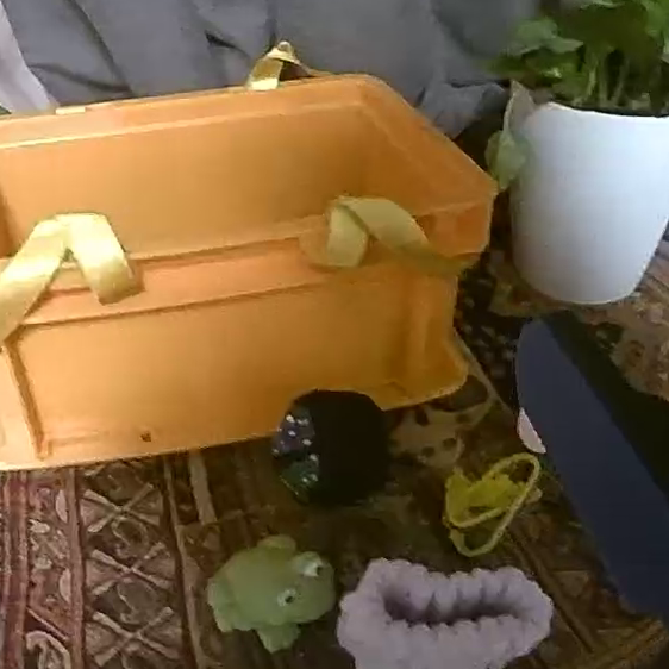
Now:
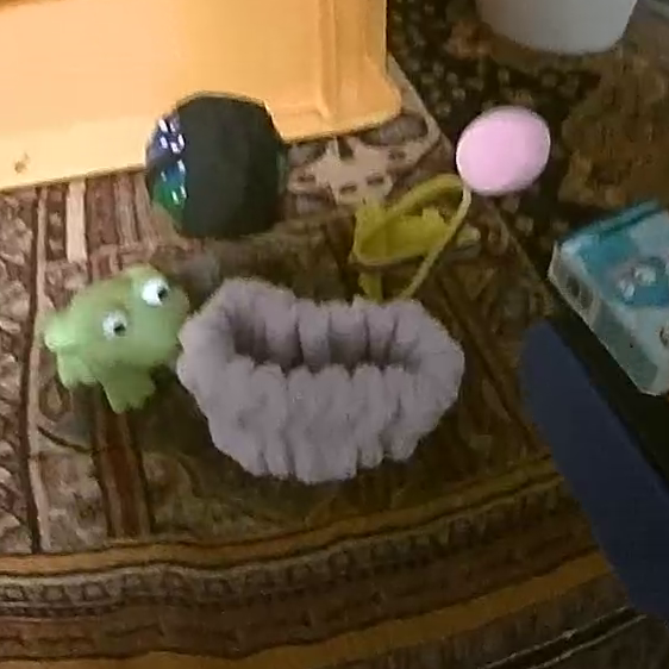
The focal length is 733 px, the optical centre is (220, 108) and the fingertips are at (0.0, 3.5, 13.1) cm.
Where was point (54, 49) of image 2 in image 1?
[189, 349]
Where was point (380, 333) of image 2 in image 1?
[492, 593]
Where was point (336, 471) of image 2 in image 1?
out of view
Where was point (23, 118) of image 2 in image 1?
[154, 402]
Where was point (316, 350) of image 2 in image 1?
[448, 610]
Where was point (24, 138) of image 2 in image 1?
[152, 417]
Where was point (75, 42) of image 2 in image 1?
[209, 344]
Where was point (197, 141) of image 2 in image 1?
[323, 435]
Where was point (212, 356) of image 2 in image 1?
[375, 622]
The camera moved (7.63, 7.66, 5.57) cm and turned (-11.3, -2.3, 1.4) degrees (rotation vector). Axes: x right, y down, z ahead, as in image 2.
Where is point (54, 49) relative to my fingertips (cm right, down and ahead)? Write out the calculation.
Match in image 1: (189, 349)
Lens distortion: small
With the camera's turn undone = (189, 349) rotated by (11.3, 2.3, -1.4) degrees = (223, 197)
Disparity in x = 223 - 54 = 169 px
Pixels from centre = 223 - 220 = 3 px
Depth = (focal length · move right - pixels from centre · move ahead) / disparity = (733 · 7.63 - 3 · 5.57) / 169 = (5592.79 - 16.71) / 169 = 5576.08 / 169 = 33.0 cm
Right of the camera = (x - centre x) · depth / focal length = (54 - 220) · 33.0 / 733 = -7.5 cm
Down from the camera = (y - centre y) · depth / focal length = (49 - 108) · 33.0 / 733 = -2.7 cm
Offset = (right, down, depth) - fingertips = (-7.5, -2.7, 33.0) - (0.0, 3.5, 13.1) = (-7.5, -6.2, 19.9) cm
If I closed now, would that point be between the fingertips? no
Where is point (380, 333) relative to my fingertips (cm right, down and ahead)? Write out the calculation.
Match in image 1: (492, 593)
Lens distortion: too large to triangulate
Estimated depth ≈ 20.1 cm
Right of the camera ≈ 4.6 cm
Down from the camera ≈ 6.5 cm
Offset = (right, down, depth) - fingertips = (4.6, 6.5, 20.1) - (0.0, 3.5, 13.1) = (4.6, 3.0, 7.0) cm
If I closed now, would that point be between the fingertips? no
